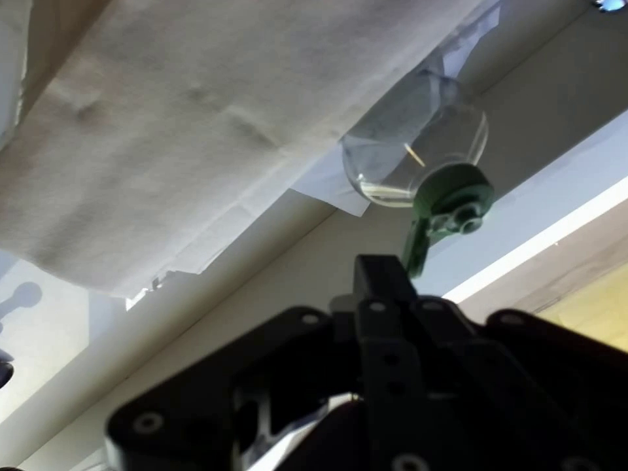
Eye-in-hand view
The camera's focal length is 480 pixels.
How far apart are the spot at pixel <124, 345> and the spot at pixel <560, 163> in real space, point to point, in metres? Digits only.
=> 0.500
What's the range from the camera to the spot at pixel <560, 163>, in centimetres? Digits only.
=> 39.8
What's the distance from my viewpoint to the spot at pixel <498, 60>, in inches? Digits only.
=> 16.8
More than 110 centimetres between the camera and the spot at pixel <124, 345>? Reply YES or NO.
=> NO
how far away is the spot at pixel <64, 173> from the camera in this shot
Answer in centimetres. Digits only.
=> 16.7
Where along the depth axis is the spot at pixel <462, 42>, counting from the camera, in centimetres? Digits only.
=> 34.9
